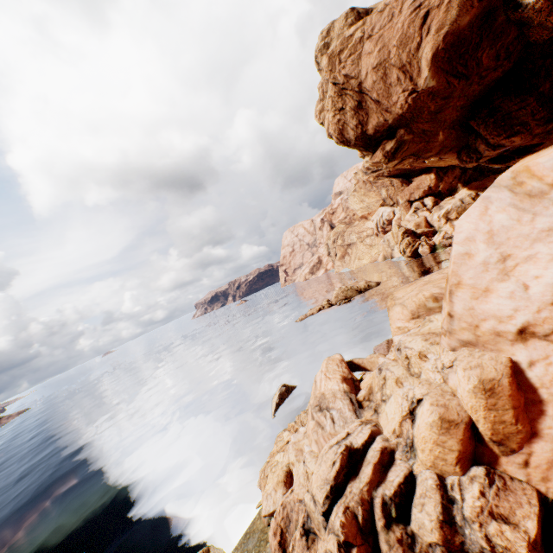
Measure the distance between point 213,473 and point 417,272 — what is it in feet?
140

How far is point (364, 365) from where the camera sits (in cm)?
1338

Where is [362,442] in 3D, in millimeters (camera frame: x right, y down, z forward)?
(2721, 5264, 8750)

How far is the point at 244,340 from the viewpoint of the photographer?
5788cm

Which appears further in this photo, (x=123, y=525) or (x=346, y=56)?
(x=346, y=56)

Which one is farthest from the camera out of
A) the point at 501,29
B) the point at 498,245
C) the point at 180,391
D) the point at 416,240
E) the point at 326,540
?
the point at 416,240

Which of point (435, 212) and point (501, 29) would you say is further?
point (435, 212)

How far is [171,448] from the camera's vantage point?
84.2 feet

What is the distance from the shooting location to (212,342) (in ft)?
240

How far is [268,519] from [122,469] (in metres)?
20.5

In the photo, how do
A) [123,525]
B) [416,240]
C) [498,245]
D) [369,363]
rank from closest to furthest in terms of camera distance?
[498,245] < [369,363] < [123,525] < [416,240]

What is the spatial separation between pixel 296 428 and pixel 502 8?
36576 millimetres

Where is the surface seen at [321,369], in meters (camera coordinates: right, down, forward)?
(2.11, 4.32, 12.85)

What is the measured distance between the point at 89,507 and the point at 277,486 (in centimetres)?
2009

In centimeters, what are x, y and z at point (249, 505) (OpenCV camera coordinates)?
(-148, 1248, 1504)

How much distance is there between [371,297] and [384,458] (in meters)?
39.3

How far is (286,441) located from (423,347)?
9.99 metres

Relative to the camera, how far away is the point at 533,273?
623 cm

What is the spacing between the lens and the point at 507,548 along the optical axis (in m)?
5.95

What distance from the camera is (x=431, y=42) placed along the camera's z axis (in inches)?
982

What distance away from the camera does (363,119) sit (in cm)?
3400

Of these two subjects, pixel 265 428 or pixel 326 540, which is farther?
pixel 265 428

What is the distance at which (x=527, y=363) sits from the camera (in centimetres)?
652
